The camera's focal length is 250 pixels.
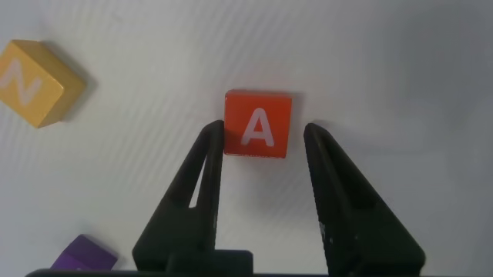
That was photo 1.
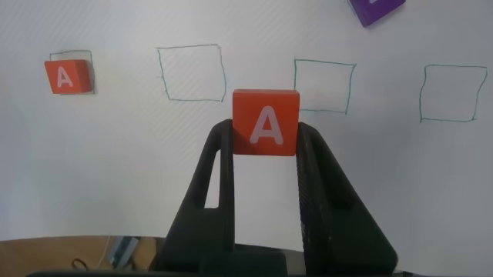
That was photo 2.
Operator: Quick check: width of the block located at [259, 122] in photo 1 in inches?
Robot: To fit around the block located at [259, 122] in photo 1, the fingers should spread 1.2 inches.
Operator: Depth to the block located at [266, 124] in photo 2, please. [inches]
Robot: The block located at [266, 124] in photo 2 has a depth from the camera of 4.6 inches.
